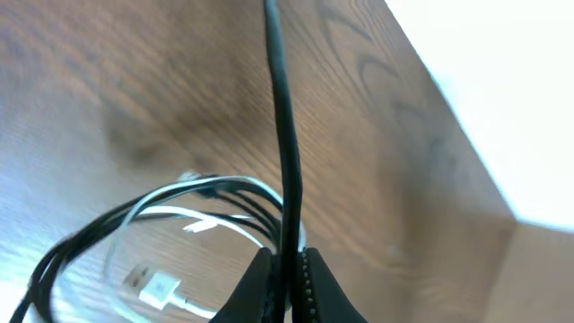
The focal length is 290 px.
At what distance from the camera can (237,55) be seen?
31.8 centimetres

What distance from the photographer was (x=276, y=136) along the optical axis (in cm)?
36.0

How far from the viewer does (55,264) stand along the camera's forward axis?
0.249 meters

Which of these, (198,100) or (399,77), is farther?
(399,77)

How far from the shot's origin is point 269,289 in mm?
74

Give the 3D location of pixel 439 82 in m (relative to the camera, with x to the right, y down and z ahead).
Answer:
(0.276, -0.147, 0.535)

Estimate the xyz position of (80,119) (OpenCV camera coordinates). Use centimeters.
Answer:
(-18.0, -3.6, 24.8)

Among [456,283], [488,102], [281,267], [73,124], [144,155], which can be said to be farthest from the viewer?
[456,283]

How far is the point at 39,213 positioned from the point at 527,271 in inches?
41.89

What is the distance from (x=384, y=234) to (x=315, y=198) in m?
0.181

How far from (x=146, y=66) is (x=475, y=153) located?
689mm

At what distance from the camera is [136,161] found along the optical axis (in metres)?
0.277

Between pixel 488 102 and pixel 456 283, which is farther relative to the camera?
pixel 456 283

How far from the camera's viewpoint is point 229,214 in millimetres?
338

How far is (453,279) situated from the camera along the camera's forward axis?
682 mm

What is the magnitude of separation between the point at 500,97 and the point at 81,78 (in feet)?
1.943

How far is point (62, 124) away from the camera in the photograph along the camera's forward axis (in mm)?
242
